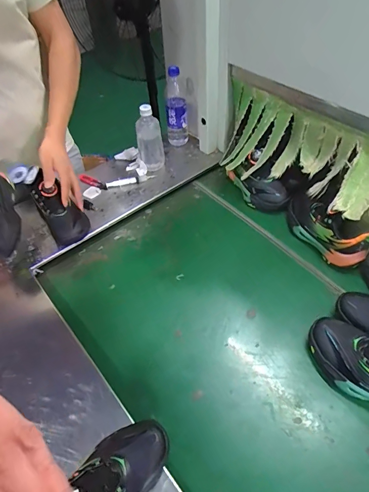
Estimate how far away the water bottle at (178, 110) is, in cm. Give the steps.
Endpoints: (173, 65), (179, 146)
Actual size ≈ 23.9 cm
Size in pixels = √((179 - 173)² + (146 - 65)²) = 81 px
Focal length ≈ 350 px
Distance from the camera = focal length × actual size / size in pixels = 350 × 23.9 / 81 = 103.3 cm
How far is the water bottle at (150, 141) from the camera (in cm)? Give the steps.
Endpoints: (144, 103), (153, 171)
Actual size ≈ 18.4 cm
Size in pixels = √((153 - 144)² + (171 - 103)²) = 69 px
Distance from the camera = focal length × actual size / size in pixels = 350 × 18.4 / 69 = 93.3 cm
